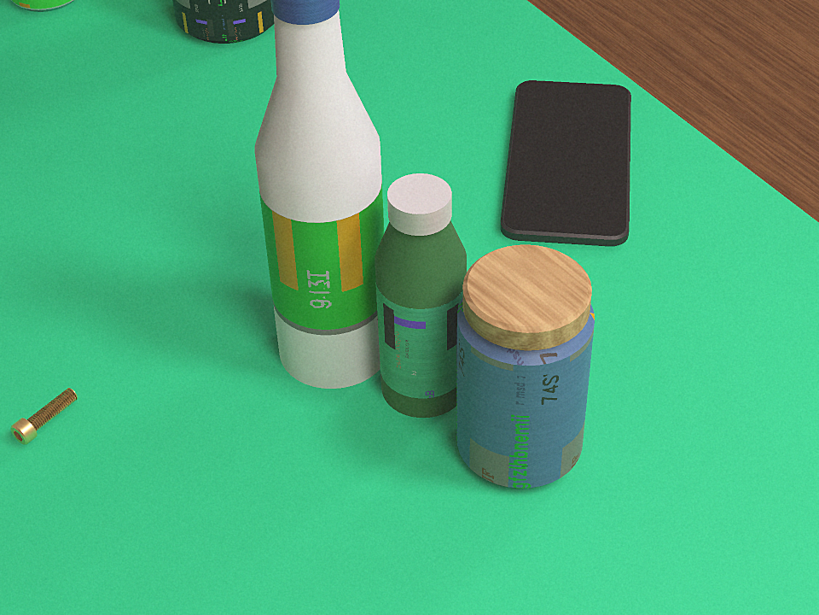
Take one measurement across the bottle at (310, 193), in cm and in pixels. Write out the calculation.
Actual size ≈ 5.8 cm
Edge pixels: (260, 196), (381, 190)
Apparent size = √((381 - 260)² + (196 - 190)²) = 121 px
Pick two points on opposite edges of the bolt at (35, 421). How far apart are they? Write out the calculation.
Actual size ≈ 3.8 cm
Edge pixels: (15, 437), (74, 393)
Apparent size = √((74 - 15)² + (437 - 393)²) = 74 px
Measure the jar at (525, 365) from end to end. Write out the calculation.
Actual size ≈ 12.0 cm
Edge pixels: (524, 487), (526, 244)
Apparent size = √((526 - 524)² + (487 - 244)²) = 243 px
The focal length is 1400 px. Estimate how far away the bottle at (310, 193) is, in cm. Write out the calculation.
Depth = focal length · actual size / apparent size = 1400 · 5.8 / 121 = 67.1 cm
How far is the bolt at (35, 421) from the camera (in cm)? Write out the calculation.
Depth = focal length · actual size / apparent size = 1400 · 3.8 / 74 = 71.9 cm
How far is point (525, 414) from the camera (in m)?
0.646
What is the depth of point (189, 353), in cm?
76.3
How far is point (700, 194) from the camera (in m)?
0.852
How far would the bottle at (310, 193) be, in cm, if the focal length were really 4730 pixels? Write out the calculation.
Depth = focal length · actual size / apparent size = 4730 · 5.8 / 121 = 226.7 cm
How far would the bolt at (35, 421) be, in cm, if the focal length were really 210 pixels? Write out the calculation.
Depth = focal length · actual size / apparent size = 210 · 3.8 / 74 = 10.8 cm
